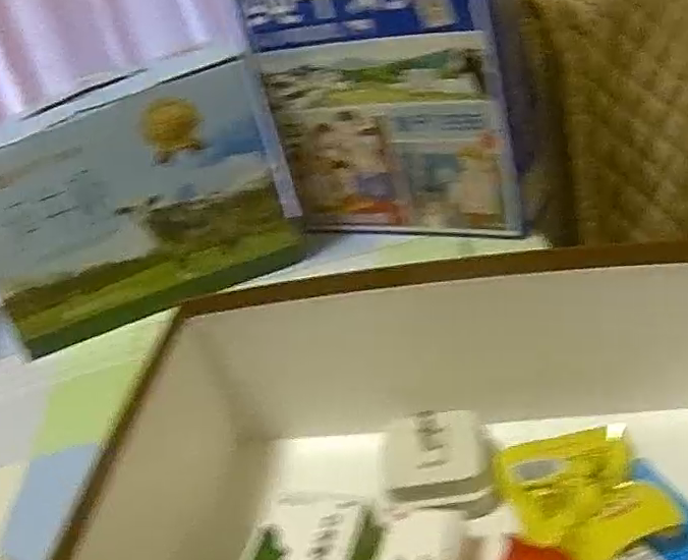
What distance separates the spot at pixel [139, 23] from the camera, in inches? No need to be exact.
about 58 in
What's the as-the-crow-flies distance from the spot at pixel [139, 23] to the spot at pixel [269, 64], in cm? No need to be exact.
about 96 cm
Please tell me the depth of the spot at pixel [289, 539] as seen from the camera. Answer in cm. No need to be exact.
about 38 cm
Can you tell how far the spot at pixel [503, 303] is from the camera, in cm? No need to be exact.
about 42 cm
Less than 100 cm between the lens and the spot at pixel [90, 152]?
yes
